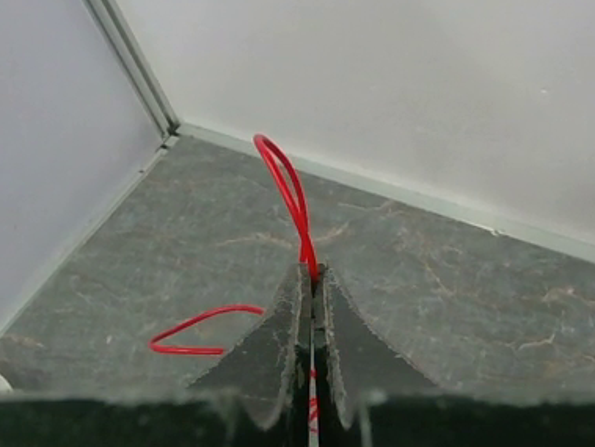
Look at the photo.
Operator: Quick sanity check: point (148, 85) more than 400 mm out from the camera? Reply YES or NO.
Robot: YES
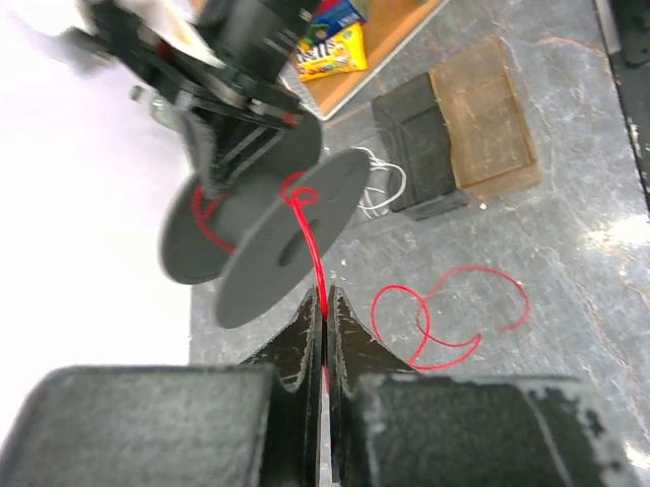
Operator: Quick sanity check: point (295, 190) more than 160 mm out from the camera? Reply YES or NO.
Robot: YES
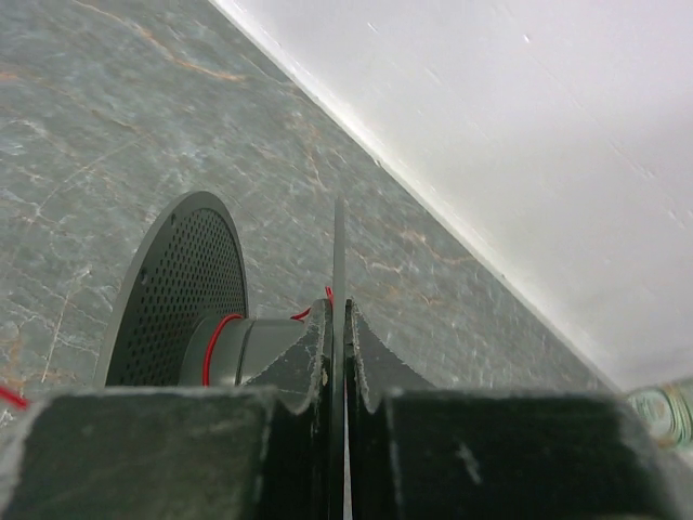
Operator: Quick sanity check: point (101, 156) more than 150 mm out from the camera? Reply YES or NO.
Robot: YES
